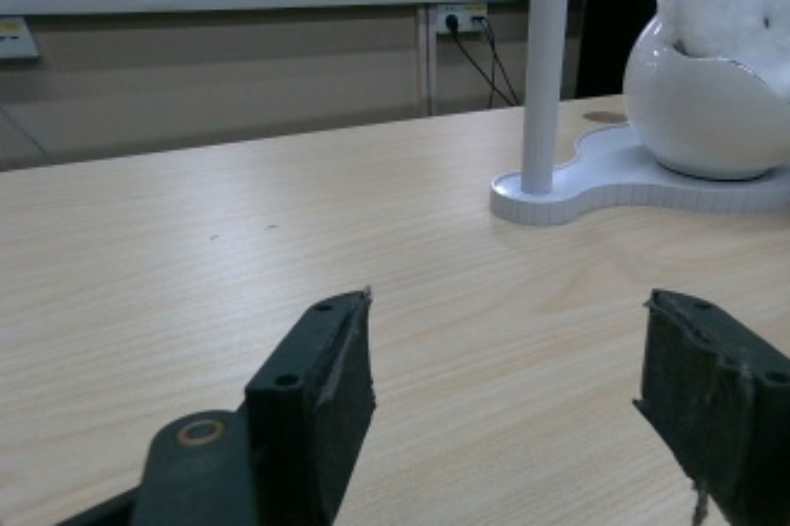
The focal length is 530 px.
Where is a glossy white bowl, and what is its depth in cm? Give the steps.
Position in the image: (718, 127)
Opposite edges: (696, 174), (741, 67)
Size in pixels = √((741 - 696)² + (174 - 67)²) = 116 px
Real size ≈ 7.1 cm
Distance = focal length · real size / size in pixels = 530 · 7.1 / 116 = 32.4 cm
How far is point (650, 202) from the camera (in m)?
0.348
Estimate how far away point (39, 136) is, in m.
1.287
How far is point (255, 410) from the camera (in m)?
0.070
